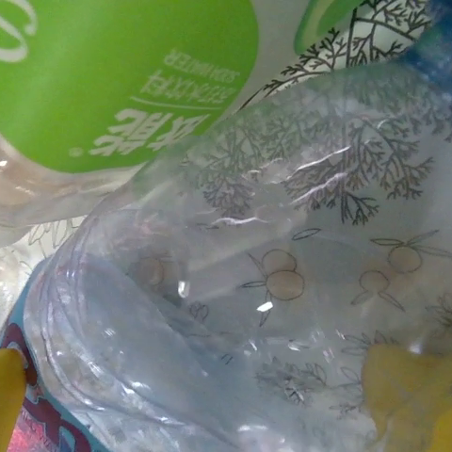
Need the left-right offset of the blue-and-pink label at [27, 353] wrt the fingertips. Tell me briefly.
Looks like 4.3 cm left.

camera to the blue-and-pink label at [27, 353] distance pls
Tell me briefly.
Close to 9.3 cm.

